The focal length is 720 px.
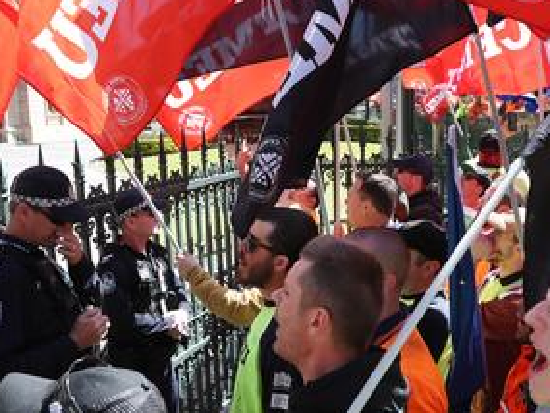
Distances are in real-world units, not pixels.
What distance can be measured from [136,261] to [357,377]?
7.77ft

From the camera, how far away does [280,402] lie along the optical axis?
2711 mm

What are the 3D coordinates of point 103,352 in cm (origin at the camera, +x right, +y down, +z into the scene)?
(-95, 81, 417)

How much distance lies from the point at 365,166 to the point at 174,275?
4628mm

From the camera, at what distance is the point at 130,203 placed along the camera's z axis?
423 cm

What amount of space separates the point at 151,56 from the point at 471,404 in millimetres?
2283

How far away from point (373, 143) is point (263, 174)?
21800 millimetres

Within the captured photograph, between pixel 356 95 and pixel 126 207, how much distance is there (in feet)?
6.29

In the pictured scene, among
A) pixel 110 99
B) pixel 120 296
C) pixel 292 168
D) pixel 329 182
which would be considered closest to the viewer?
pixel 292 168

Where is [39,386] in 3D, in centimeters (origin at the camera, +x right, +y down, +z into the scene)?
(-65, 50, 209)

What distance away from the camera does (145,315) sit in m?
4.17

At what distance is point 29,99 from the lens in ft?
139

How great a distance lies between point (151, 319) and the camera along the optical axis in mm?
4155

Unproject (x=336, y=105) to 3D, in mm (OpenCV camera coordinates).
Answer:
(251, -408, 2854)

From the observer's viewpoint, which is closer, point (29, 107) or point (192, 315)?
point (192, 315)

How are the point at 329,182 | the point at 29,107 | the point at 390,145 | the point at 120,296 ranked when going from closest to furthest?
the point at 120,296 < the point at 390,145 < the point at 329,182 < the point at 29,107

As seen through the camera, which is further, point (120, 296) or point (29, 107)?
point (29, 107)

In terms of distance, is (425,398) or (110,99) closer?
(425,398)

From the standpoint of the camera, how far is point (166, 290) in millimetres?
4491

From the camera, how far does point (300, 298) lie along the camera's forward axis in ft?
7.25

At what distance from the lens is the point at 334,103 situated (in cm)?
285

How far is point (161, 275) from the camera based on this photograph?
14.6ft

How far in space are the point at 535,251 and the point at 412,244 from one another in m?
1.06
